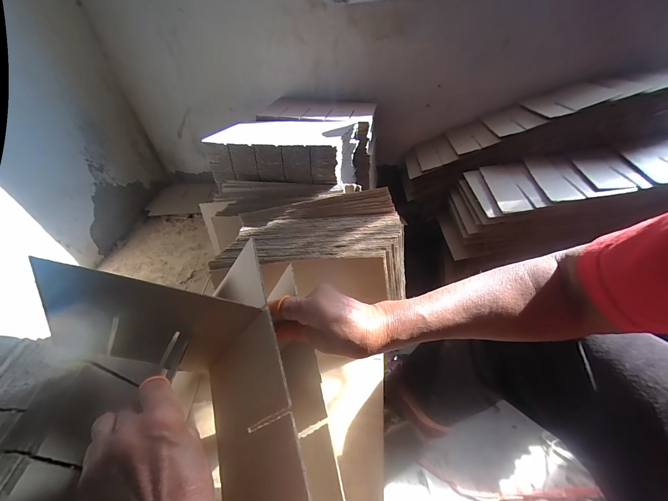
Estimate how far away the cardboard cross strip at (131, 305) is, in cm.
29.4
